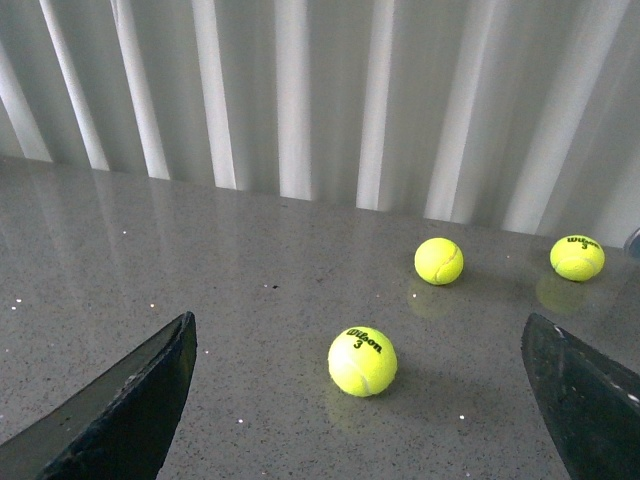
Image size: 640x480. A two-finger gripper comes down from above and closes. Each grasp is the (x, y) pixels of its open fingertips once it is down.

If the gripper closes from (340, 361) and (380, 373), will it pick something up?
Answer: No

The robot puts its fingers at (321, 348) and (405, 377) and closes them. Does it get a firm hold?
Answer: Yes

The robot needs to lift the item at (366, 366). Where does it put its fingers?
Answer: [[318, 355], [406, 371]]

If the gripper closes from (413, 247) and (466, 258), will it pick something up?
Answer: No

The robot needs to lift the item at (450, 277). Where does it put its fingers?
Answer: [[411, 257], [466, 268]]

